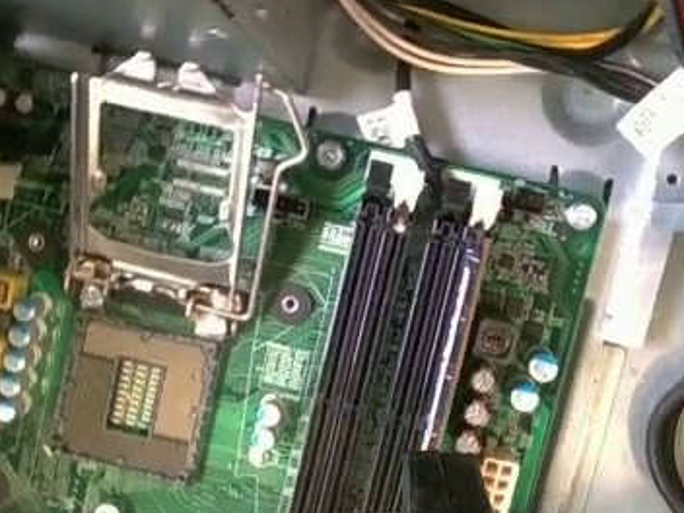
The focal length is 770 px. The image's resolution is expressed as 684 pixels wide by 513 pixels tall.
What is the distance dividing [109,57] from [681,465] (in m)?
0.210

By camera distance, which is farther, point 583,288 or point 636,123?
point 583,288

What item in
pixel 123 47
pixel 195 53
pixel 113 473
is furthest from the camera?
pixel 113 473

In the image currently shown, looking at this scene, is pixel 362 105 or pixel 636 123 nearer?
pixel 636 123

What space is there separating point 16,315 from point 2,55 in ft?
0.241

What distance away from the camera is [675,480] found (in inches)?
8.78

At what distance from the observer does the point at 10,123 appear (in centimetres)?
22.2

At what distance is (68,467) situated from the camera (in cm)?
22.9

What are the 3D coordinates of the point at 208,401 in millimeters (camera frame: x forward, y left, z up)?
(223, 38, -42)

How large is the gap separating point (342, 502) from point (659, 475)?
95 mm

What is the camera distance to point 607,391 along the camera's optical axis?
0.755ft

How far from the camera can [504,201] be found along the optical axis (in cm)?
20.8

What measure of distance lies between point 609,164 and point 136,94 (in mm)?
132

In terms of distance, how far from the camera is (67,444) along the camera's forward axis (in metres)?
0.226

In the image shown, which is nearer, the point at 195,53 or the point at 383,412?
the point at 195,53

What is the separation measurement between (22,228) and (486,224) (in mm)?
131

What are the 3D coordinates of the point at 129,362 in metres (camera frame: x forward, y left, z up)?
(0.224, 0.061, -0.031)

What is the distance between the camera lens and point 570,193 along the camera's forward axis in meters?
0.213

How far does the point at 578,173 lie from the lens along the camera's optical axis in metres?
0.221

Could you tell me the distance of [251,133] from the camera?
0.190 meters

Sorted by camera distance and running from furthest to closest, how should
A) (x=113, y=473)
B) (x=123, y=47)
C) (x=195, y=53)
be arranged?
(x=113, y=473) → (x=123, y=47) → (x=195, y=53)

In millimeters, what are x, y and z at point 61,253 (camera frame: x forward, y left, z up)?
(224, 80, 1)

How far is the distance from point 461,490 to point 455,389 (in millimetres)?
66
